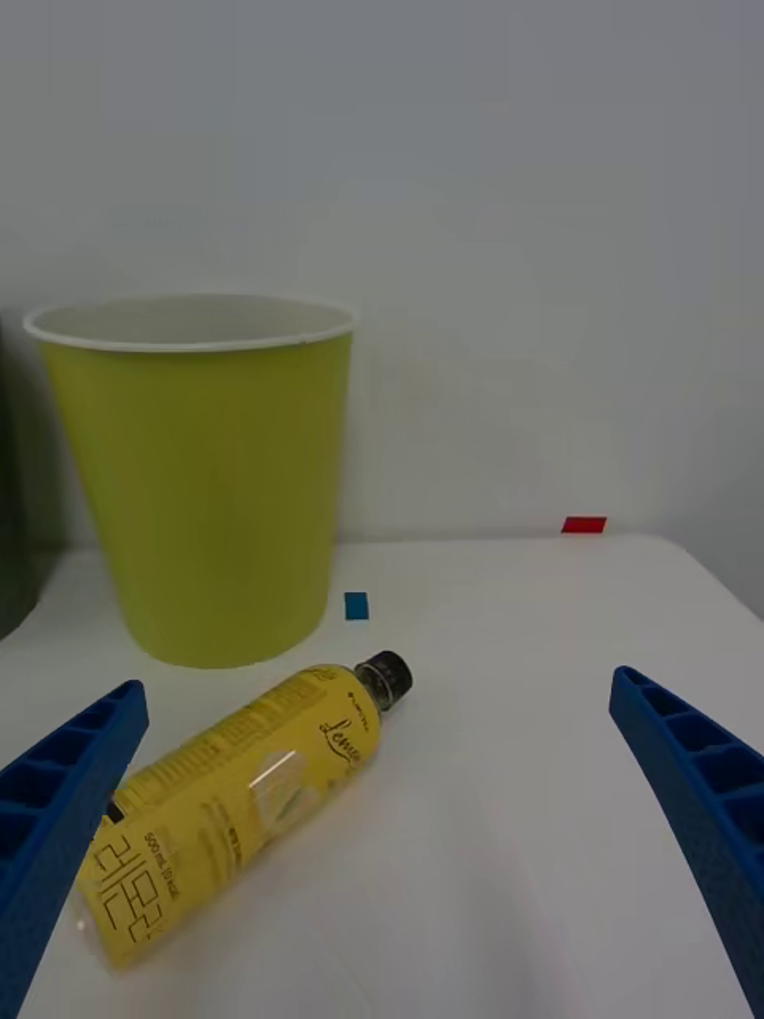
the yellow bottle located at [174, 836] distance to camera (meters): 0.26
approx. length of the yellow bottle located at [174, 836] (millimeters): 202
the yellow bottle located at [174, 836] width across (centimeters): 6
